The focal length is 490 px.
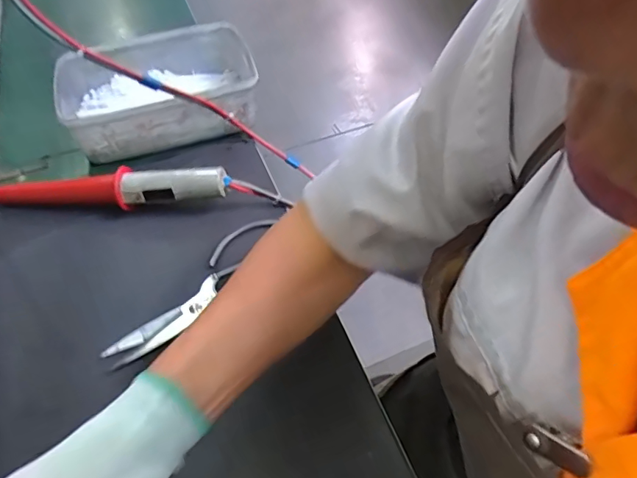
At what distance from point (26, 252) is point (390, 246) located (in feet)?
1.242

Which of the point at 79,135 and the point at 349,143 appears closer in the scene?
the point at 79,135

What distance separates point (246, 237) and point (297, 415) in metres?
0.191

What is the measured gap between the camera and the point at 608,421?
18.3 centimetres

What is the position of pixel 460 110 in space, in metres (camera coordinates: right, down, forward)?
(0.071, -0.064, 0.251)

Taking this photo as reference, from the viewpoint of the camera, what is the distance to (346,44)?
2.656 metres

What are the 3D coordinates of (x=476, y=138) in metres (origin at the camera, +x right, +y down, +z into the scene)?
(0.078, -0.049, 0.247)

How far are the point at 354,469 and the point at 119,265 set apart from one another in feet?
0.939

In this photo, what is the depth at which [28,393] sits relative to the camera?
1.271ft

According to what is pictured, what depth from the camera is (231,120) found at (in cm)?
56.6

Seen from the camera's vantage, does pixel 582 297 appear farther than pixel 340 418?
No

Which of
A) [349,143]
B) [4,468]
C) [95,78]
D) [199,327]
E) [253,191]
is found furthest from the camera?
[349,143]

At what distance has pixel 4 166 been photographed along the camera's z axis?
60.1cm

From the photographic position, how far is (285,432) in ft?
1.191

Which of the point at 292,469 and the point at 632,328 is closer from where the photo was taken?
the point at 632,328

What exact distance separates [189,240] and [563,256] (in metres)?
0.361

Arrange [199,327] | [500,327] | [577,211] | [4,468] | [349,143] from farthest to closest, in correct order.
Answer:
1. [349,143]
2. [4,468]
3. [199,327]
4. [500,327]
5. [577,211]

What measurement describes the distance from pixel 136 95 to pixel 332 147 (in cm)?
114.0

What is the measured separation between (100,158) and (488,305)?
486 millimetres

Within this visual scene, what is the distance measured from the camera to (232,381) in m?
0.301

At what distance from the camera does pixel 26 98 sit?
0.758m

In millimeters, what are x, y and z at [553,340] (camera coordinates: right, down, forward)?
(101, 44, 212)

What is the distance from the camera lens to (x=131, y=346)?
40.6 centimetres
